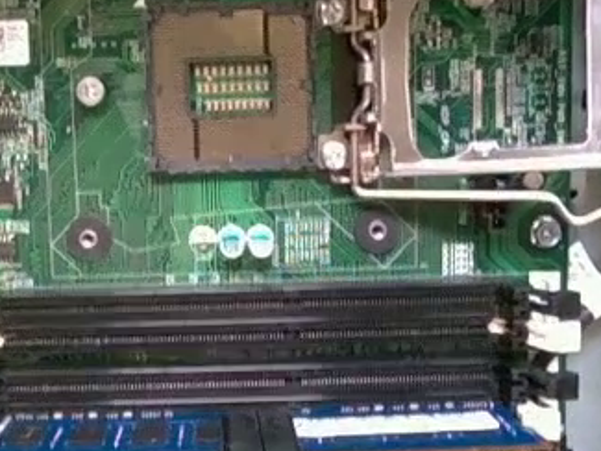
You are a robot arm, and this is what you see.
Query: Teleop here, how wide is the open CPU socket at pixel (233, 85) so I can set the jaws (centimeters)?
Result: ~4.1 cm
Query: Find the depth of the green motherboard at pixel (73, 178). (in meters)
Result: ~0.189 m
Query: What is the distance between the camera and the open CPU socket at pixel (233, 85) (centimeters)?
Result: ~18.5 cm
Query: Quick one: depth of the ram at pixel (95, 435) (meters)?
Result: ~0.177 m
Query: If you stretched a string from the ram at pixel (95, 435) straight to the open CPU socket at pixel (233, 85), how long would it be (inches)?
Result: ~3.7 in
